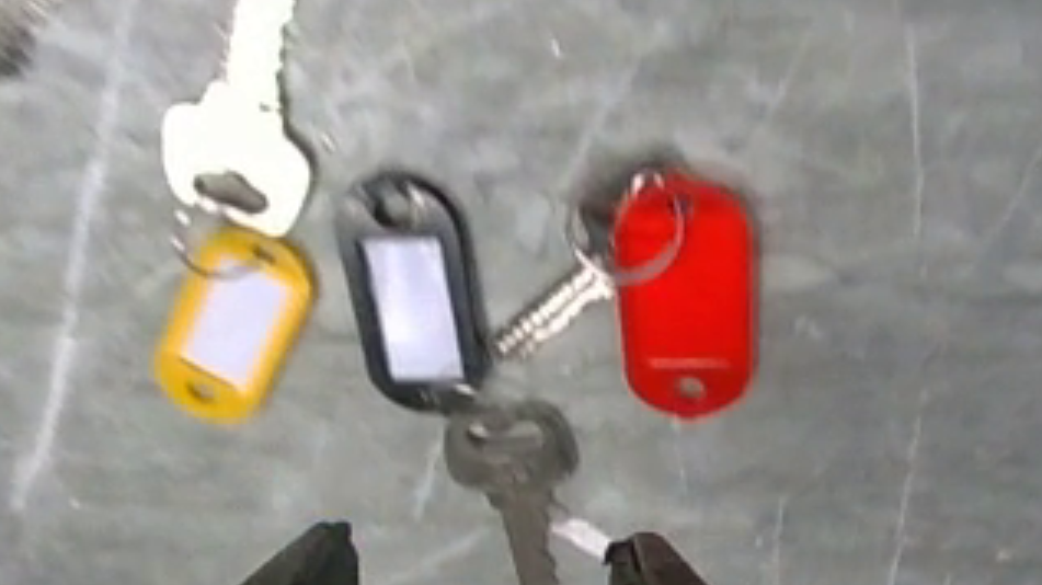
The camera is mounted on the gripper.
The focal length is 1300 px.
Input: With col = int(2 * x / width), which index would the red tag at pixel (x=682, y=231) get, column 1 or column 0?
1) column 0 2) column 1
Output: 2
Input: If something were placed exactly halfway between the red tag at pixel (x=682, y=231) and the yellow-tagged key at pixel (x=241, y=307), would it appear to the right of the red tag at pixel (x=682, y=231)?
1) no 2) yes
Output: 1
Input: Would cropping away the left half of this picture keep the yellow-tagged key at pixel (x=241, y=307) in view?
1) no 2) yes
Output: 1
